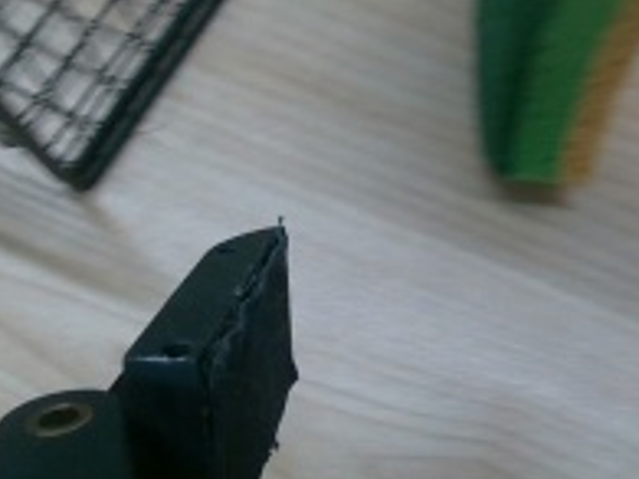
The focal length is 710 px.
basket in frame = YES
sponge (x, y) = 565,21
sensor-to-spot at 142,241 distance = 172 millimeters
